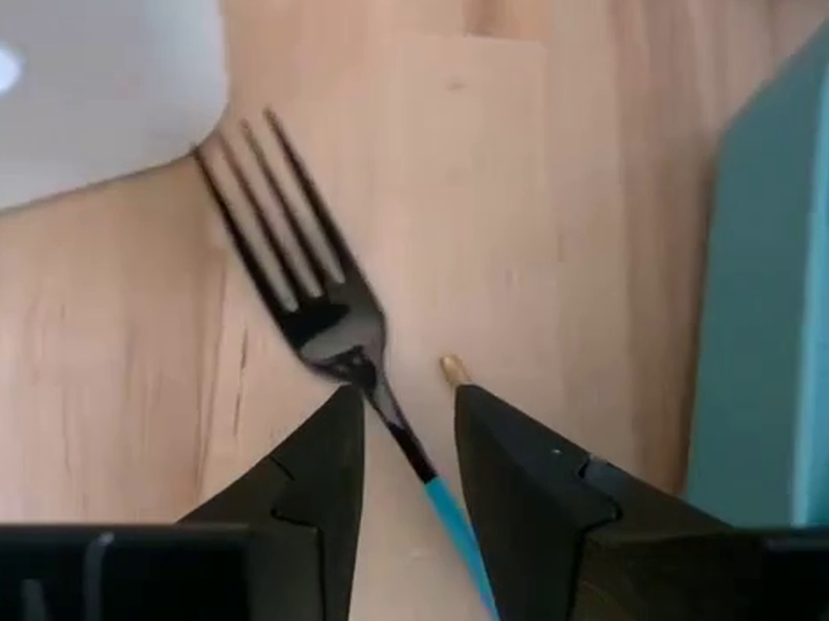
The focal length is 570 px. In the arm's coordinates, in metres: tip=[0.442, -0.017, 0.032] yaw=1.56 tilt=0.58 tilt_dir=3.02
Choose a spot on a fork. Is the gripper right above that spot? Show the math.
Fork: pixel (335, 322)
Where the gripper would land: (396, 412)
Offset right in the image ≈ -0.015 m
Offset up in the image ≈ 0.023 m
Image right, in the arm's axes = (cos(yaw), sin(yaw)) = (cos(1.56), sin(1.56)) = (0.011, 1.000)
Image up, in the arm's axes = (-sin(yaw), cos(yaw)) = (-1.000, 0.011)
Move = offset right · image right + offset up · image up = -0.015 · (0.011, 1.000) + 0.023 · (-1.000, 0.011) = (-0.023, -0.015) m
Target = tip + move = (0.442, -0.017) + (-0.023, -0.015) = (0.419, -0.032) m
Length of the move = √((-0.023)² + (-0.015)²) = 0.027 m
Lined up (within 0.02 m)? 0.027 ≥ 0.02, so no
